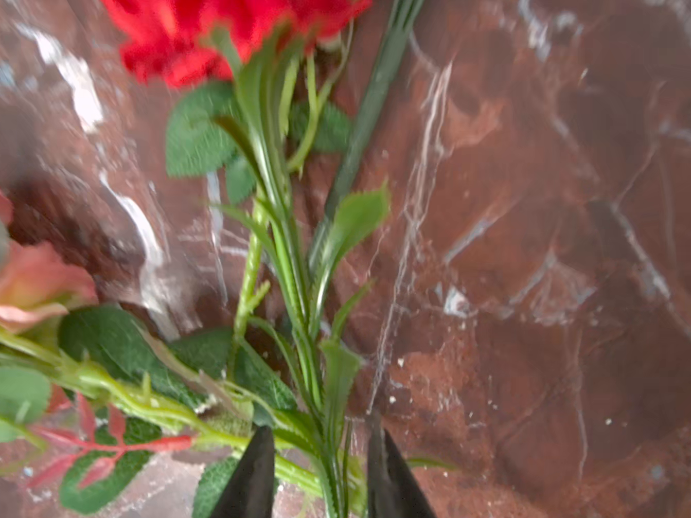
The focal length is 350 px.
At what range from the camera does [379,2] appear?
0.465 ft

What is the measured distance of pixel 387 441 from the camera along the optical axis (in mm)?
90

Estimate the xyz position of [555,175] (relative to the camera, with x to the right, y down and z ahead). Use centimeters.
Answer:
(8.6, -3.3, 15.0)

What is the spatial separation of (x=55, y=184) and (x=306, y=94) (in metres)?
0.119

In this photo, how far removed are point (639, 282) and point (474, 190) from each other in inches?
2.98

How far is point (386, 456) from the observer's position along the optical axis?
0.273ft

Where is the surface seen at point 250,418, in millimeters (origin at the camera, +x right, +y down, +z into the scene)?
(-35, 53, 124)

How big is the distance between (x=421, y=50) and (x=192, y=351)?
149mm

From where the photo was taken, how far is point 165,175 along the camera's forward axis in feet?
0.478

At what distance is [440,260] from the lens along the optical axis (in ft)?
0.496

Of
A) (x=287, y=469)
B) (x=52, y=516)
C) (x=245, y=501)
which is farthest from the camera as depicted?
(x=52, y=516)

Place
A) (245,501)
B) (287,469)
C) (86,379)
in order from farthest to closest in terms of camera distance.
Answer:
(287,469)
(86,379)
(245,501)

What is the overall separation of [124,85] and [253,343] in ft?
0.395

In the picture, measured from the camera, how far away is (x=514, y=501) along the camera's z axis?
0.521ft

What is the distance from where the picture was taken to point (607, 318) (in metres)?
0.154

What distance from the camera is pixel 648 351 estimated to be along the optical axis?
0.155m

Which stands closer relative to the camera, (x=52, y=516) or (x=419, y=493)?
(x=419, y=493)

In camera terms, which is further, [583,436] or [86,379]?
[583,436]

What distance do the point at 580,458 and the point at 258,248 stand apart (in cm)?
15.8

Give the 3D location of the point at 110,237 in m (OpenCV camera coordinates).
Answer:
(-0.106, -0.009, 0.147)

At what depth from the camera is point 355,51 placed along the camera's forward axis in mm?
143

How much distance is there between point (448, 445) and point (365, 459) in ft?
0.119
